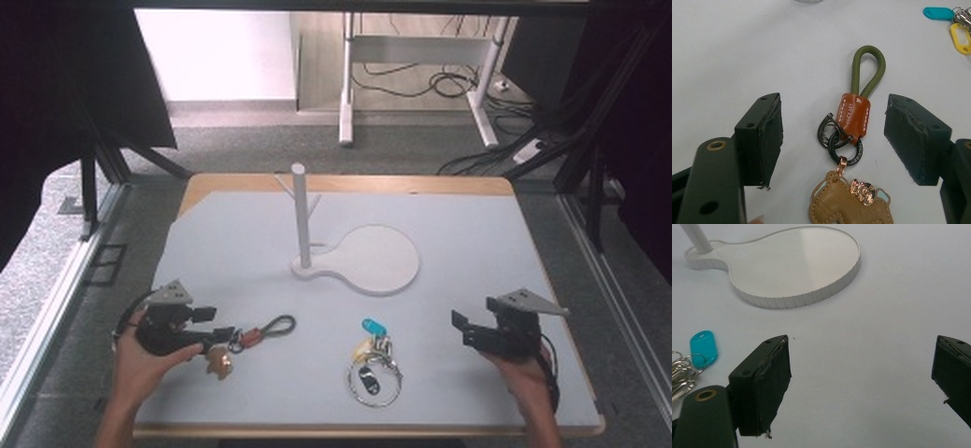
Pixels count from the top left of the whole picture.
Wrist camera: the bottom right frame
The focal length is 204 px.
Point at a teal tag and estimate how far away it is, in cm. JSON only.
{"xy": [704, 348], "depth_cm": 19.1}
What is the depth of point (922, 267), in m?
0.247
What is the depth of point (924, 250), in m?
0.269
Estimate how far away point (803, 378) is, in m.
0.168
